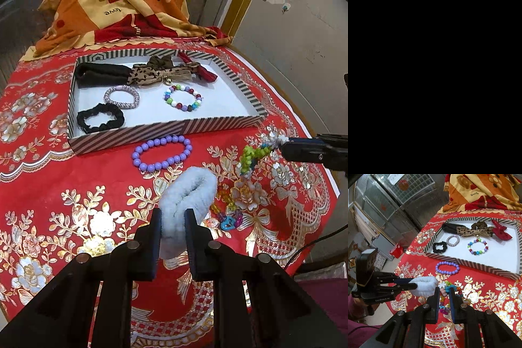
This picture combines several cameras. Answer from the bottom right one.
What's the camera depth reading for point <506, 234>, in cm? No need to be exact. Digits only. 19
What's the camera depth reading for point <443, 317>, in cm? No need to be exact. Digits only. 18
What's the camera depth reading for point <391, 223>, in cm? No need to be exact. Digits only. 153
